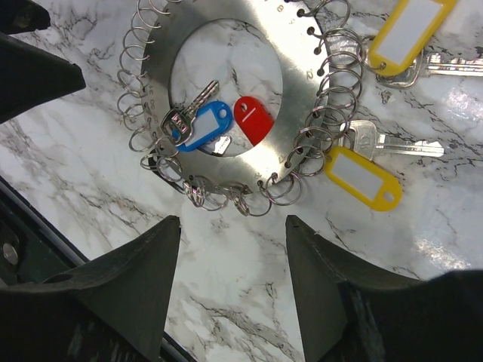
Question: In a horizontally flipped copy of this photo, which side of the yellow tag at (359, 176) would the blue tag at (213, 120) be on: left or right? Return JSON.
Answer: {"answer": "right"}

Question: Which side of the yellow tag at (359, 176), left or right from the camera's view, can a gripper come in from sideways with no risk of bumping the silver key at (178, 121)? Return JSON.
Answer: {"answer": "right"}

